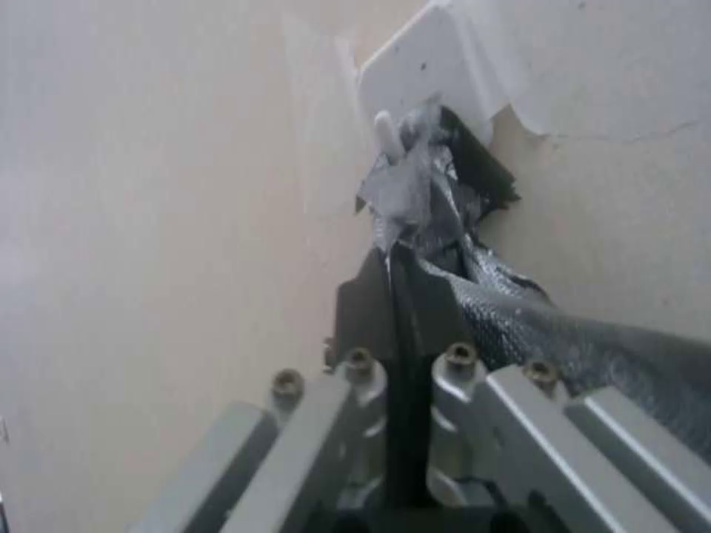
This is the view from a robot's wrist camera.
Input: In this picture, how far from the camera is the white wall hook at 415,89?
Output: It's roughly 14.9cm from the lens.
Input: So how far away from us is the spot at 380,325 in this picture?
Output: Maybe 10.4cm.
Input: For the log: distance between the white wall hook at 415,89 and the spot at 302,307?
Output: approx 11.7cm
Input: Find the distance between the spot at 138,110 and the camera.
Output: Close to 30.8cm.
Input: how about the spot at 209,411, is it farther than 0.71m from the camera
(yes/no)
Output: No.
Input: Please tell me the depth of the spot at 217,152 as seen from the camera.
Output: Approximately 24.9cm.
